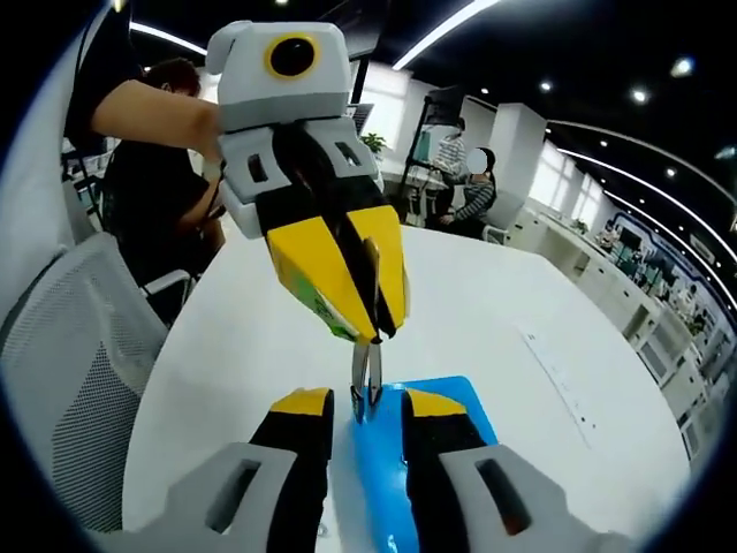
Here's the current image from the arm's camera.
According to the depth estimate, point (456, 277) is 0.53 m from the camera.
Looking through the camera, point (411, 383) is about 0.21 m away.
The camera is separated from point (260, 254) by 0.44 m.
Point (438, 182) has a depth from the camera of 2.07 m.
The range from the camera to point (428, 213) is 2.31 m.
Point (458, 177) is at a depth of 2.01 m.
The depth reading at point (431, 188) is 2.09 m.
